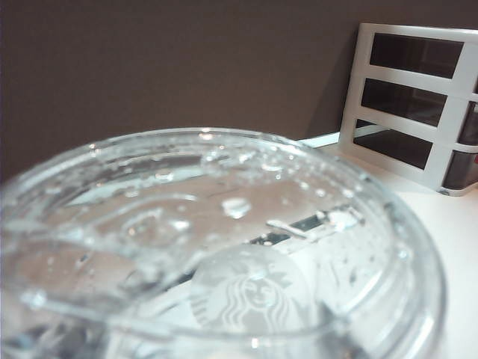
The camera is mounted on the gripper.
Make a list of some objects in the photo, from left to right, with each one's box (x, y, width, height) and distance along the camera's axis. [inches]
1. clear plastic cup: [1, 129, 444, 230], 10.3 in
2. white plastic drawer unit: [339, 24, 139, 171], 14.6 in

